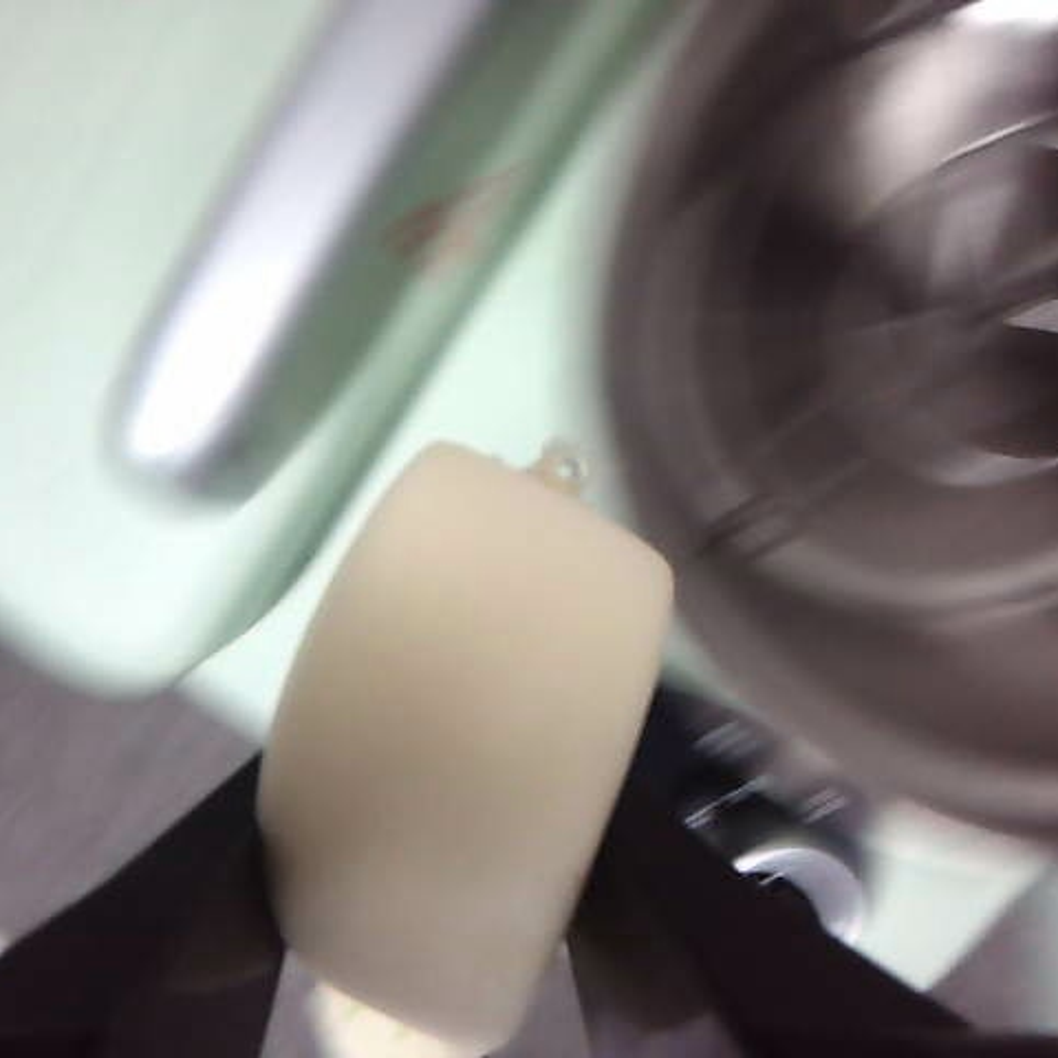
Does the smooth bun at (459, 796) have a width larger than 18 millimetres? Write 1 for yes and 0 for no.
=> 1
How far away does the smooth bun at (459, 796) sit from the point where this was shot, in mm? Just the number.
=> 84
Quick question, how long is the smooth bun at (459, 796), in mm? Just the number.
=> 51
